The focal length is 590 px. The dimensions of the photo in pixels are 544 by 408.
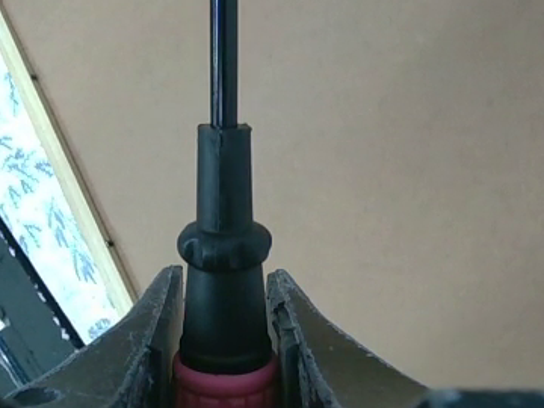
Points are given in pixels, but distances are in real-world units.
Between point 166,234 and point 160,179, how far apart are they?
0.04 m

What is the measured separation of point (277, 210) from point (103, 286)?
0.466 ft

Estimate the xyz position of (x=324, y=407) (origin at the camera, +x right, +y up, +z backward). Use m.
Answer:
(0.006, -0.024, -0.069)

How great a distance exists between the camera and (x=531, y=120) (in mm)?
290

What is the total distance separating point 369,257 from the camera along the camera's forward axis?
325 millimetres

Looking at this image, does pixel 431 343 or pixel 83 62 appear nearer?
pixel 431 343

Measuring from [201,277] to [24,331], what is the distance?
1.241 feet

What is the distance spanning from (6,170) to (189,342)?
1.212ft

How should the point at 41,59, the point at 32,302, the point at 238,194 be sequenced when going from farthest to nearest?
the point at 32,302 → the point at 41,59 → the point at 238,194

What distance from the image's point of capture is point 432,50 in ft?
0.99

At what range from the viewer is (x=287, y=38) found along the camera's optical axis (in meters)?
0.33

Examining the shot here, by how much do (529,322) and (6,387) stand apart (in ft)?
1.21

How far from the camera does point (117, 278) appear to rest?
38.6 cm

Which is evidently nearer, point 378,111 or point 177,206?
point 378,111

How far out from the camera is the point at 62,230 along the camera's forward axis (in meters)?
0.41

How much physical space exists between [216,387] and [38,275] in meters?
0.36

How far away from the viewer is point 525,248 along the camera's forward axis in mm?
297

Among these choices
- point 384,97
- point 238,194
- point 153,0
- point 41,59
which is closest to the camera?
point 238,194

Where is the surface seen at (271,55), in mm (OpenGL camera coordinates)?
(-1, 83, -334)

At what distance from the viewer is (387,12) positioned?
12.16 inches

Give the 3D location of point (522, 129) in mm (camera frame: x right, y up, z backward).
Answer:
(119, 36, -292)

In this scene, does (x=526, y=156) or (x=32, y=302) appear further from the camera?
(x=32, y=302)

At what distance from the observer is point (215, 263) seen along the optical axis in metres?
0.10
